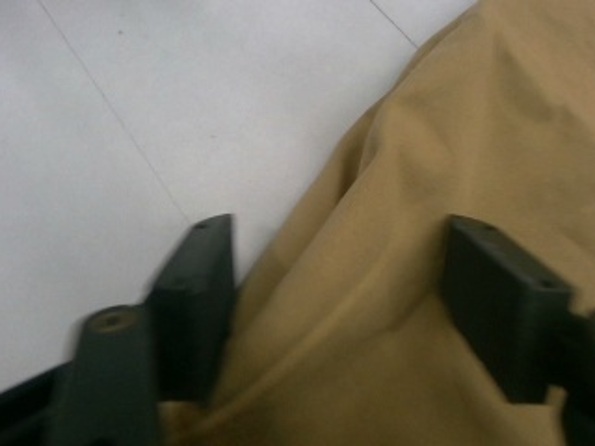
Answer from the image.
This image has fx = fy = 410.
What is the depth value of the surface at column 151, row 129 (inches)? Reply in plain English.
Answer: It's about 4.9 in away.
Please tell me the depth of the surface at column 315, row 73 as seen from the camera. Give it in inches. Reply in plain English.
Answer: Close to 5.2 in.
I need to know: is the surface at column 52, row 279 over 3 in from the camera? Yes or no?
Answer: Yes
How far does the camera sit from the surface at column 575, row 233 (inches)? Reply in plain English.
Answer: 3.8 in.
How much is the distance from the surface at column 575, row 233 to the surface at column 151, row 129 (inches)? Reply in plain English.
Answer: Somewhere around 4.7 in.
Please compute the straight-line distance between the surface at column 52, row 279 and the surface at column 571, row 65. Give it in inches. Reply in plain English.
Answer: It comes to 6.1 in.
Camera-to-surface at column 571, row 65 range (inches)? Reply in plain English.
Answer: 4.4 in.
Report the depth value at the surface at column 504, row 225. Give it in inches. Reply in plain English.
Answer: Somewhere near 3.8 in.
